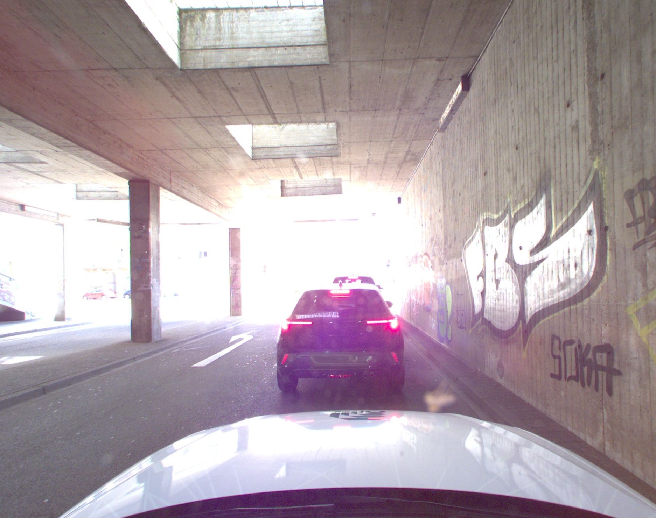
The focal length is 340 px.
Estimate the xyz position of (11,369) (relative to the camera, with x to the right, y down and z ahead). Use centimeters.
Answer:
(-541, 191, 617)

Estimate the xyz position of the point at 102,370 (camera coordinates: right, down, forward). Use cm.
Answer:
(-396, 199, 623)

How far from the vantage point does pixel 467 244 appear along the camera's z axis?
574 centimetres

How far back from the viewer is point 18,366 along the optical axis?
690 cm

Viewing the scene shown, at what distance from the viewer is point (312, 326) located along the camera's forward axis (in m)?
4.45

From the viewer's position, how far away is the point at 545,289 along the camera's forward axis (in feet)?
11.2

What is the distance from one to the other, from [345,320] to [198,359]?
4.12 m

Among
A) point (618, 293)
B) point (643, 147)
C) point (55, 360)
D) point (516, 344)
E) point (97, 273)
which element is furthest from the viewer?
point (97, 273)

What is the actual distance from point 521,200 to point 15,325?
19203 mm

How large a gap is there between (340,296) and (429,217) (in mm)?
4652

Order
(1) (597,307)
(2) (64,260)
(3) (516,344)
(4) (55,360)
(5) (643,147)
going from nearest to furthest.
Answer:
(5) (643,147), (1) (597,307), (3) (516,344), (4) (55,360), (2) (64,260)

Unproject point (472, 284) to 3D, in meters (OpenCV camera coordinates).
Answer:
(2.47, 0.43, 5.55)

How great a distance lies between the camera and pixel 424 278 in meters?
9.32

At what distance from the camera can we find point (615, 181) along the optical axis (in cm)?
249

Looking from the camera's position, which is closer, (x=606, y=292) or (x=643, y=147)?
(x=643, y=147)

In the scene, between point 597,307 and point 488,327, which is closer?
point 597,307

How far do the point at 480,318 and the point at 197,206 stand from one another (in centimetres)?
981

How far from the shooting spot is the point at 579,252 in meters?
2.89

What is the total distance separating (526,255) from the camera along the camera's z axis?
3.83m

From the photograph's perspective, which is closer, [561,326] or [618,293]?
[618,293]

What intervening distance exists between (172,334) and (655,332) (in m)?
10.6

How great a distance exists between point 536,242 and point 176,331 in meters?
10.2

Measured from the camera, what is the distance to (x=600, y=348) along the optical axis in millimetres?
2561
